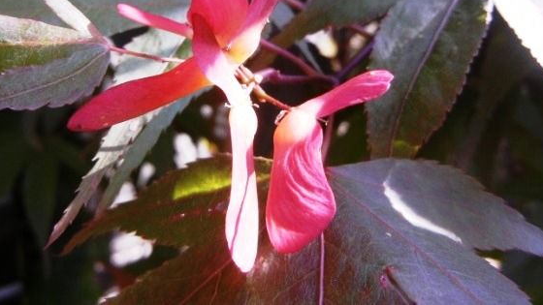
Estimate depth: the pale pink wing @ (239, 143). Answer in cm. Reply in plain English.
The depth is 11.0 centimeters.
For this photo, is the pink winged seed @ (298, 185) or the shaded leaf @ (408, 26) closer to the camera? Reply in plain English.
the pink winged seed
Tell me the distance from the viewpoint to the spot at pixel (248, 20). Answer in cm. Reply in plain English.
About 11.5 centimeters from the camera.
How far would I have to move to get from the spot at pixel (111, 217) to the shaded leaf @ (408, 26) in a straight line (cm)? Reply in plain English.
Around 5.1 centimeters.
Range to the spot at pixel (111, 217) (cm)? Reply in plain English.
Looks like 13.1 centimeters.
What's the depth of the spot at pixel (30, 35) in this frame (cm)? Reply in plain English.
Its depth is about 11.4 centimeters.
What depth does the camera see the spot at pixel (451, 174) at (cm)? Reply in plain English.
That's 13.4 centimeters.
